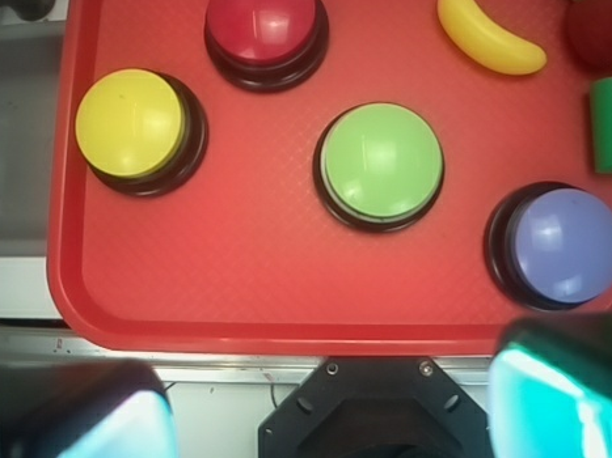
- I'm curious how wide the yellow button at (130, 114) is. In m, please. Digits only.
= 0.069
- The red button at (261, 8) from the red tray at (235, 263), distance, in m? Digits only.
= 0.167
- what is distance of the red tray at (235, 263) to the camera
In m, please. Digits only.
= 0.288
